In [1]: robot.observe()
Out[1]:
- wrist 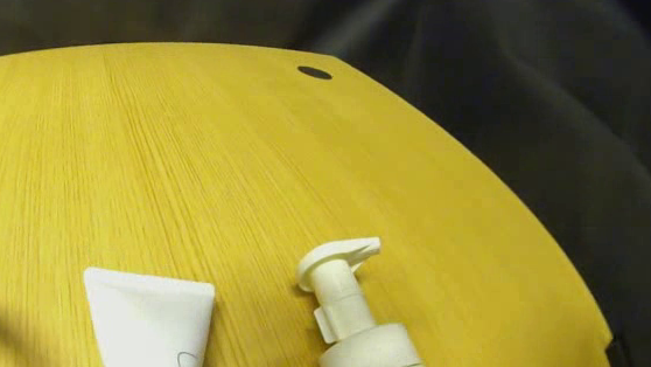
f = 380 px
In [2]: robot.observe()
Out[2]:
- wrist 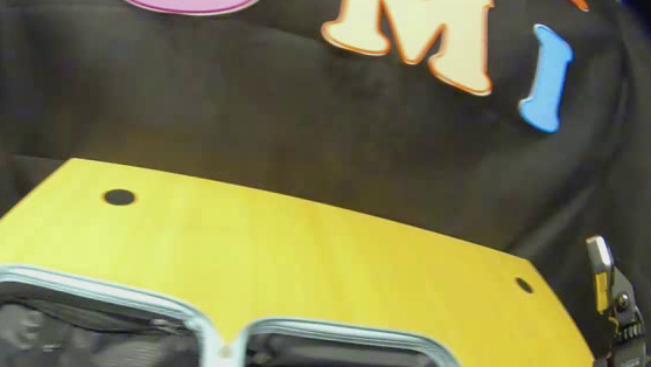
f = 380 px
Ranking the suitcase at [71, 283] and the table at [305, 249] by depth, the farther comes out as the table.
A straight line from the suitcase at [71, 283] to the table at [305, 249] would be three hundred fifty-four millimetres long.
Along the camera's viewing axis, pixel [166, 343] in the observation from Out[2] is two hundred forty-five millimetres out.
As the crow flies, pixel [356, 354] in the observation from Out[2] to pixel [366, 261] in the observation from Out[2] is two hundred eighty-three millimetres.
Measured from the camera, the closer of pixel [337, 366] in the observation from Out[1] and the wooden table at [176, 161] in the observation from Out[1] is pixel [337, 366] in the observation from Out[1].
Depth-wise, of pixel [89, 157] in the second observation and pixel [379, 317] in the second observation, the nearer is pixel [379, 317] in the second observation.
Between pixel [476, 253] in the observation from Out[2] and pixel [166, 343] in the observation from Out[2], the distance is seven hundred thirty-seven millimetres.
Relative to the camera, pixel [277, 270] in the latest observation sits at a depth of four hundred seventy-five millimetres.
